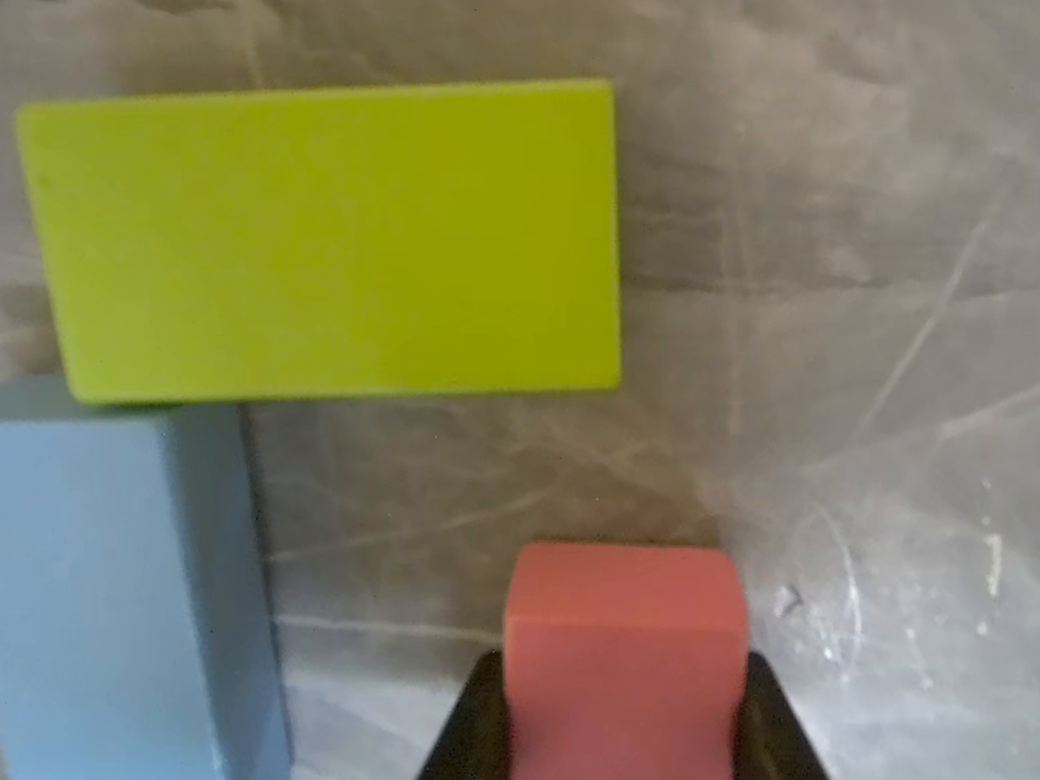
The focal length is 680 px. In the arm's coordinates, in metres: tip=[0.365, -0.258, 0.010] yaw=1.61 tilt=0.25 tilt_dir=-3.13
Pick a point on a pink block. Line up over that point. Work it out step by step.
Pink block: at (625, 622)
Going straight down, the gripper lands at: (608, 692)
Offset right in the picture ≈ 0.002 m
Offset up in the picture ≈ 0.019 m
Picture right, in the arm's axes = (cos(yaw), sin(yaw)) = (cos(1.61), sin(1.61)) = (-0.039, 0.999)
Picture up, in the arm's axes = (-sin(yaw), cos(yaw)) = (-0.999, -0.039)
Move = offset right · picture right + offset up · picture up = 0.002 · (-0.039, 0.999) + 0.019 · (-0.999, -0.039) = (-0.019, 0.001) m
New position = tip + move = (0.365, -0.258) + (-0.019, 0.001) = (0.346, -0.257) m
Distance to move = √((-0.019)² + 0.001²) = 0.019 m
Lined up before the move (within 0.02 m)? 0.019 < 0.02, so yes
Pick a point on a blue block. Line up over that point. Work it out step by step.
Blue block: at (103, 622)
Going straight down, the gripper lands at: (608, 692)
Offset right in the picture ≈ -0.060 m
Offset up in the picture ≈ 0.018 m
Picture right, in the arm's axes = (cos(yaw), sin(yaw)) = (cos(1.61), sin(1.61)) = (-0.039, 0.999)
Picture up, in the arm's axes = (-sin(yaw), cos(yaw)) = (-0.999, -0.039)
Move = offset right · picture right + offset up · picture up = -0.060 · (-0.039, 0.999) + 0.018 · (-0.999, -0.039) = (-0.016, -0.061) m
New position = tip + move = (0.365, -0.258) + (-0.016, -0.061) = (0.349, -0.319) m
Distance to move = √((-0.016)² + (-0.061)²) = 0.063 m
Lined up before the move (within 0.02 m)? 0.063 ≥ 0.02, so no
